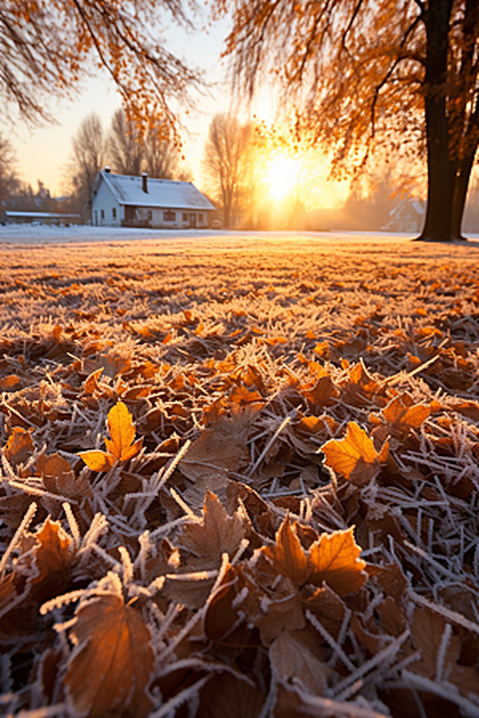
Operator: Work out whether the brown dried leaf at 221,444 or the fallen leaf at 48,562 is the more distant one.
Robot: The brown dried leaf
Operator: Find the depth of the orange maple leaf at 318,559.
Robot: 400 millimetres
Operator: Give me the direct distance from the brown dried leaf at 221,444 to the fallen leaf at 48,562.
Robot: 189 millimetres
